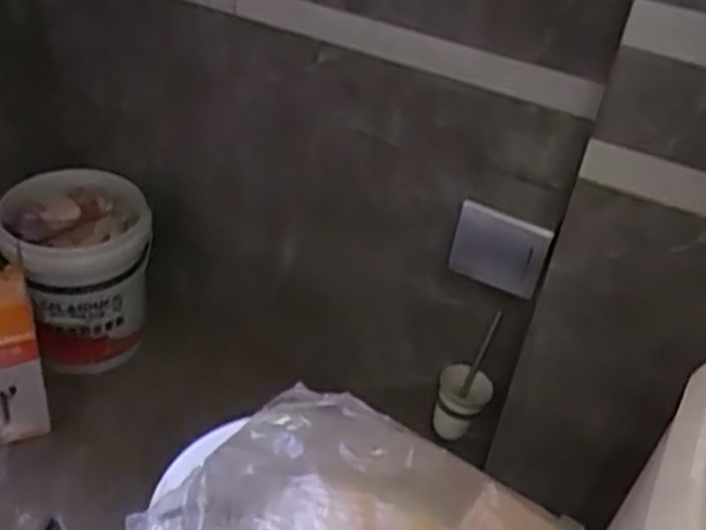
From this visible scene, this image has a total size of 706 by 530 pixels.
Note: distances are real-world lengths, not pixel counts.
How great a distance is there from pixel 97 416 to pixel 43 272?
0.345 metres

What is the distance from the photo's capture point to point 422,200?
154.3cm

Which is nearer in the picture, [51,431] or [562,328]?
[562,328]

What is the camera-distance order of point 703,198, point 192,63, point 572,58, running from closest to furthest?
point 703,198 → point 572,58 → point 192,63

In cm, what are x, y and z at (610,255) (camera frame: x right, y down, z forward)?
(37.5, -1.3, 121.7)

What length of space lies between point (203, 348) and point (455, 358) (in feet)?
1.916

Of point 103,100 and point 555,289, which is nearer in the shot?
point 555,289

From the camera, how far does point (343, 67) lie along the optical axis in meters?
1.480

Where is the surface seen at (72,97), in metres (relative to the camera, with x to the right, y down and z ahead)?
(-0.590, -0.352, 1.724)

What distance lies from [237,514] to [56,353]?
0.945 meters

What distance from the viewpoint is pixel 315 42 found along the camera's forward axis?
1.478m

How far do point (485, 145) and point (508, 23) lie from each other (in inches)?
8.38

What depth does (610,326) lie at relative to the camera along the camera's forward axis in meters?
1.296

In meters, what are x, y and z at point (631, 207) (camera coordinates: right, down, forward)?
(0.382, -0.079, 1.143)

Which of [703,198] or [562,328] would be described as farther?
[562,328]

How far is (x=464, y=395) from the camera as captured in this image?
1.689 metres

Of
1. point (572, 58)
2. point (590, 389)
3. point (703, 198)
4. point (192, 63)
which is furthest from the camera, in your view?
point (192, 63)

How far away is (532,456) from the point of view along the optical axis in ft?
4.858

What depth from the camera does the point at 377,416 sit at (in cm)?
113.1

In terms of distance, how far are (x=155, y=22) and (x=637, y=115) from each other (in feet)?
3.158

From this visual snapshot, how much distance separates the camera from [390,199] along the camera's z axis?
158.8 cm

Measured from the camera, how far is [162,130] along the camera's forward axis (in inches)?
68.42

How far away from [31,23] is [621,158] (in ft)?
3.908
